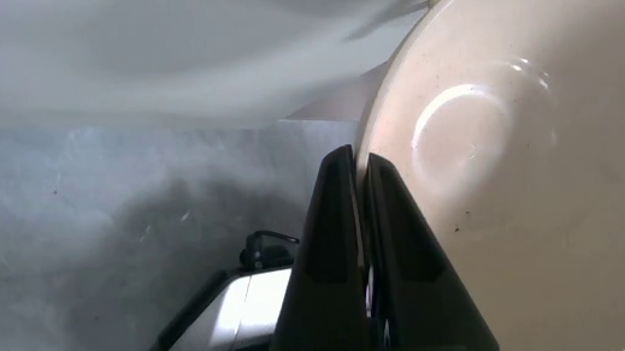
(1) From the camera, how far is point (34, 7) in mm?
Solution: 176mm
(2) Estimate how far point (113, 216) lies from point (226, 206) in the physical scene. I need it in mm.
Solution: 197mm
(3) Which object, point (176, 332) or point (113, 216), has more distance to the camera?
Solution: Point (113, 216)
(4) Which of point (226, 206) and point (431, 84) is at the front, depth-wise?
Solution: Point (431, 84)
